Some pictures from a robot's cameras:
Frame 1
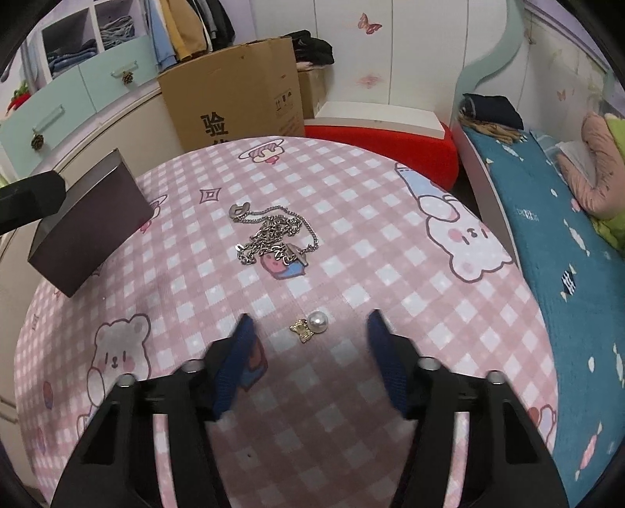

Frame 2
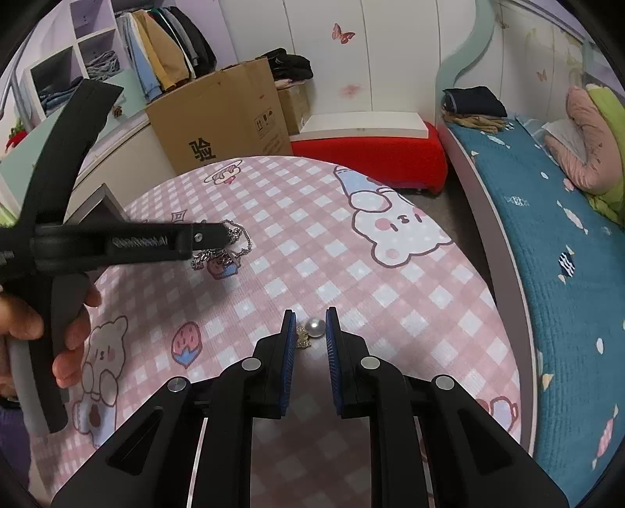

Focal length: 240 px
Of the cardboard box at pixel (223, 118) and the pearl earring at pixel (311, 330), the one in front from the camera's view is the pearl earring.
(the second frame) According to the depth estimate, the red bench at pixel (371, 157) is 1.05 m from the camera.
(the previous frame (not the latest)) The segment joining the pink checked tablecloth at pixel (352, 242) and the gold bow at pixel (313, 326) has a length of 0.06 m.
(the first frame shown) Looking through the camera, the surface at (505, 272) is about 0.13 m away.
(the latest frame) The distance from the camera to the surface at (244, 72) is 0.61 m.
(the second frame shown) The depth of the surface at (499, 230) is 0.51 m.
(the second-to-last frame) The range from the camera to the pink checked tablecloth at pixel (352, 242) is 0.15 m.
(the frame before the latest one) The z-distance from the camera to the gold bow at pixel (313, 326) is 0.13 m.
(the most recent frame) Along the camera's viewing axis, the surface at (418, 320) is 0.12 m out.
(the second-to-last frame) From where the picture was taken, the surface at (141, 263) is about 0.17 m away.
